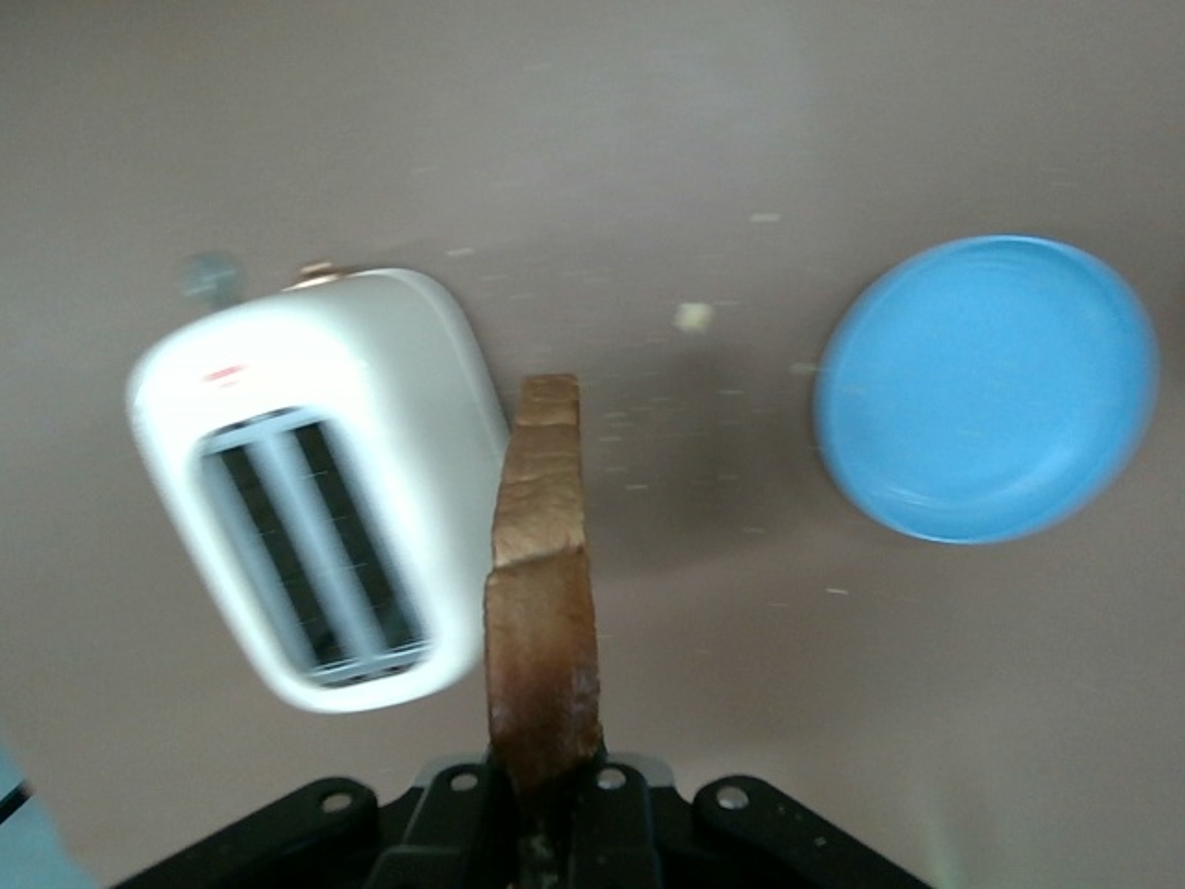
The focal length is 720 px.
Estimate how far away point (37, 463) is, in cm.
53.3
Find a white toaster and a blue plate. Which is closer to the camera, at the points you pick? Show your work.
White toaster: pixel (313, 538), depth ≈ 36.1 cm
Blue plate: pixel (991, 389), depth ≈ 46.5 cm
Comparison: 36.1 < 46.5
Answer: white toaster
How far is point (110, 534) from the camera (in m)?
0.547
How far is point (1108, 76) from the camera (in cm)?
41.4
